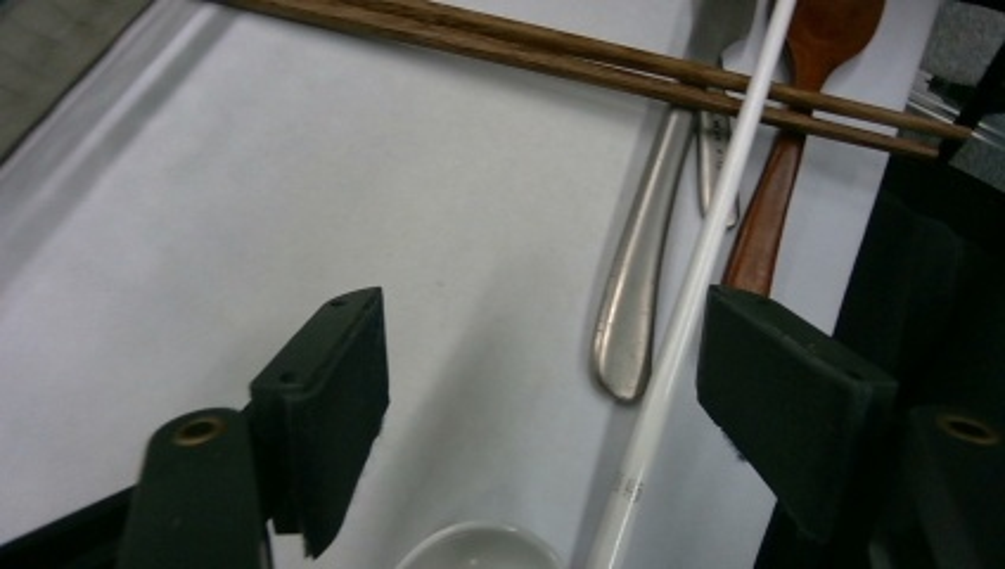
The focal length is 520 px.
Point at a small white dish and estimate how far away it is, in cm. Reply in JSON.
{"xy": [479, 546], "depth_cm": 12.3}
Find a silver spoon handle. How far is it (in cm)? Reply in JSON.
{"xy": [641, 273], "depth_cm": 15.8}
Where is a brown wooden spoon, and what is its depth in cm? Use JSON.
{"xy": [778, 178], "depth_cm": 16.9}
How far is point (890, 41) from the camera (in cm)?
20.0
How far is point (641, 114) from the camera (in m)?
0.178
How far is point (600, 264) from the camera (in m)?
0.162
